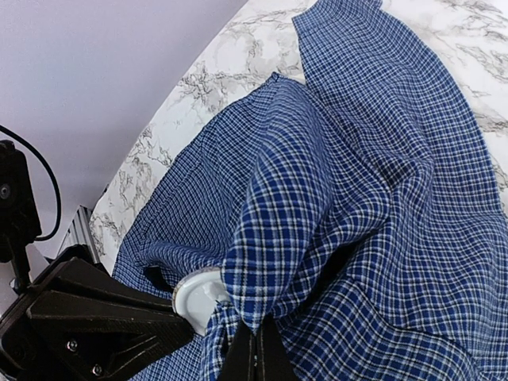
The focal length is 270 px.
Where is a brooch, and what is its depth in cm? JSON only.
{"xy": [196, 295], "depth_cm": 10.2}
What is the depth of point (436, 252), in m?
0.162
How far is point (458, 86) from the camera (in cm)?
18.9
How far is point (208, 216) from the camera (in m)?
0.307
